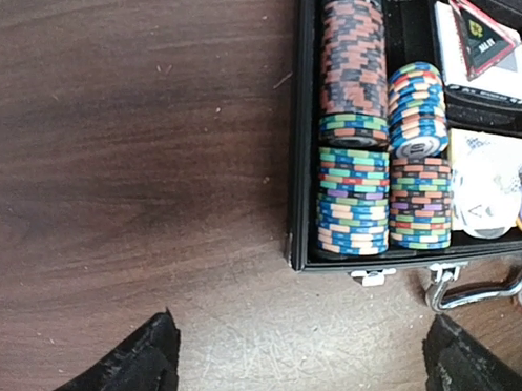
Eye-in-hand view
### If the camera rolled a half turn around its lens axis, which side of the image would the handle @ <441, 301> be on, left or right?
left

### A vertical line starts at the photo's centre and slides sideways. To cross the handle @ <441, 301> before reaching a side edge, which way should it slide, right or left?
right

